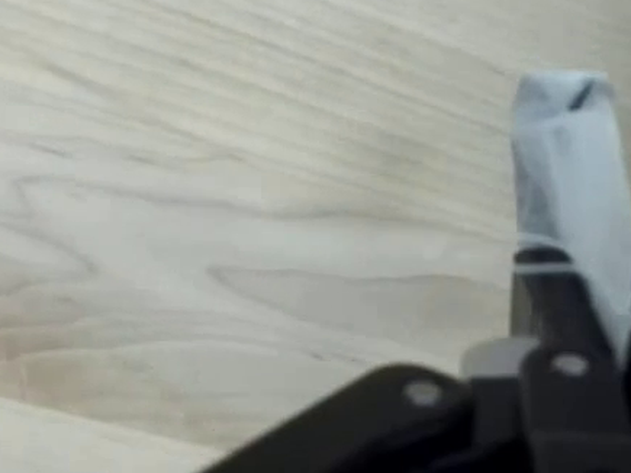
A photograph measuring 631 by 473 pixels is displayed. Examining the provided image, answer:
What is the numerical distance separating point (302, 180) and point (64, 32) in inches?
2.46

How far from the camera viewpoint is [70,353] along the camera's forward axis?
27.5cm

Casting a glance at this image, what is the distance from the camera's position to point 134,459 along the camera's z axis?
294 mm

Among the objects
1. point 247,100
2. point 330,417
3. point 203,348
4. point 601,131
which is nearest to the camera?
point 330,417

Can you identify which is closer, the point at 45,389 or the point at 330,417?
the point at 330,417

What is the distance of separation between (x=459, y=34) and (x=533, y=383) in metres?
0.128

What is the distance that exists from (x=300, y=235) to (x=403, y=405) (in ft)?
0.472

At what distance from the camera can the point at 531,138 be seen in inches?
6.35

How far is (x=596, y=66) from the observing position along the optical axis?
238 millimetres

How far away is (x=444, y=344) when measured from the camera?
0.276m

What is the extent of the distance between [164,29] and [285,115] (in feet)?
0.107

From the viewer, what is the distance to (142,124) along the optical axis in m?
0.244

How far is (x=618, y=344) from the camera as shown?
0.460 feet

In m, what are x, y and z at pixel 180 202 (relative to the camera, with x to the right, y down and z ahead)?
(-0.032, -0.008, 0.254)

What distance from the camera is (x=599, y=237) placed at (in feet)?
0.509

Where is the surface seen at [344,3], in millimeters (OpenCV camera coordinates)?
(6, -51, 230)

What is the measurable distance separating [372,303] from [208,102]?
6.7 centimetres

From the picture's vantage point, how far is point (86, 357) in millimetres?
276

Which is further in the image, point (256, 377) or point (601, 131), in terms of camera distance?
point (256, 377)

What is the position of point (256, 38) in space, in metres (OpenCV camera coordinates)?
(-0.013, -0.044, 0.234)

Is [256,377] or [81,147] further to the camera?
[256,377]

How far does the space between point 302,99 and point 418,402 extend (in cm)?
13.4

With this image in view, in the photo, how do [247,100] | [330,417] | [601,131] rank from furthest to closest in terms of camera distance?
[247,100], [601,131], [330,417]
